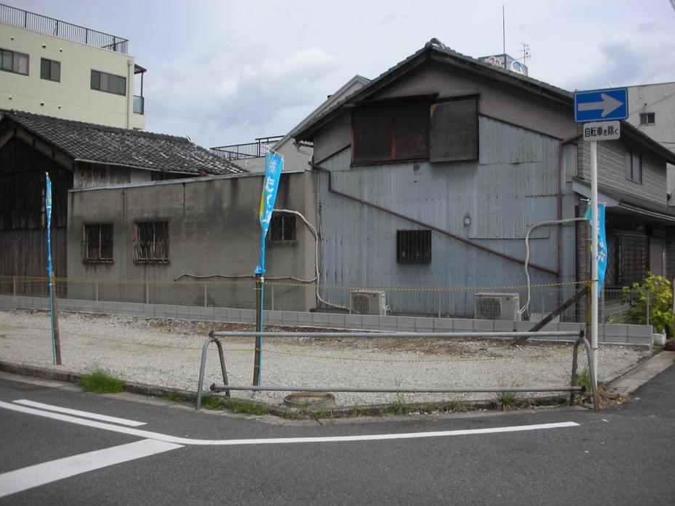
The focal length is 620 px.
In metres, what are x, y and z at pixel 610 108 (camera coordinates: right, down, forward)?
(3.24, -1.71, 7.35)

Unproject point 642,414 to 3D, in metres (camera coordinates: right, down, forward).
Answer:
(3.35, 1.78, 6.85)

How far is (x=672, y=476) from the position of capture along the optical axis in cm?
486

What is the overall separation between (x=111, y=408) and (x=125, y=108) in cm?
3368

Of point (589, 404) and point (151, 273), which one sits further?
point (151, 273)

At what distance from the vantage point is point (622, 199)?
39.9 ft

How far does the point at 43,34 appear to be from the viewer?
1309 inches

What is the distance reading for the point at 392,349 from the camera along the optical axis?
1213 centimetres

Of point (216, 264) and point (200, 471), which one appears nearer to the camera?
point (200, 471)

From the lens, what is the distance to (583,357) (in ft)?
32.7

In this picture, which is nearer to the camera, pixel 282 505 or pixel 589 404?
pixel 282 505

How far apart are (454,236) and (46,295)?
42.9 ft

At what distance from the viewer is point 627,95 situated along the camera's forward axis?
23.6 feet

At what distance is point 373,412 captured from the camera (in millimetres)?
6995

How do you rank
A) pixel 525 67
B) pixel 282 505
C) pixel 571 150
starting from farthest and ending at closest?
pixel 525 67, pixel 571 150, pixel 282 505

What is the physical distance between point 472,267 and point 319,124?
17.7 ft

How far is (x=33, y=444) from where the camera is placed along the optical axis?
18.9 feet

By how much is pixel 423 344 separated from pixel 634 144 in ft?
28.5

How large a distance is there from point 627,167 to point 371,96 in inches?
281

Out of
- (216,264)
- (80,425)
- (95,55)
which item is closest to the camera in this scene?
(80,425)

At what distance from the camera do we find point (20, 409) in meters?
7.23

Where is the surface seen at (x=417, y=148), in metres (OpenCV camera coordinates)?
(1.90, -2.50, 14.68)

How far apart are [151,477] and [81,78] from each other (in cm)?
3502
